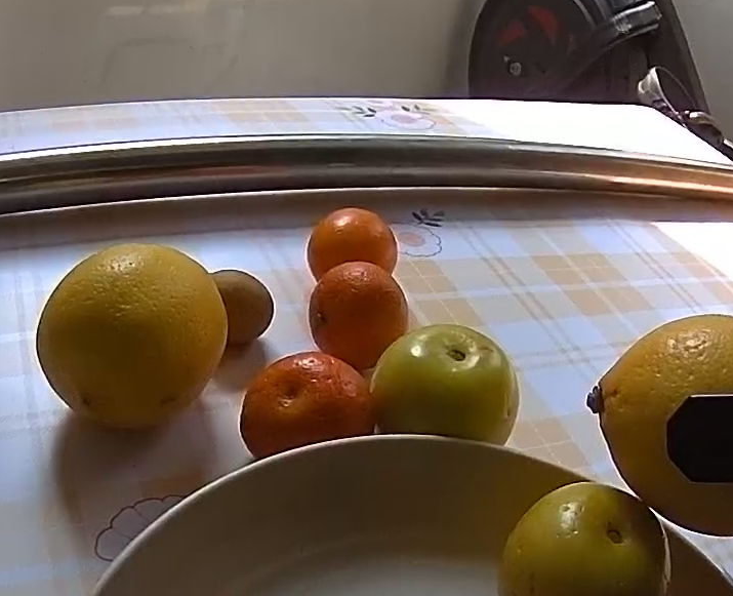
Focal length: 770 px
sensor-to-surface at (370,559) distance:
8 inches
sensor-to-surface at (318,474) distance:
8 inches
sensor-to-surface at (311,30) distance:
59 inches
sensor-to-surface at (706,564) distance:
8 inches
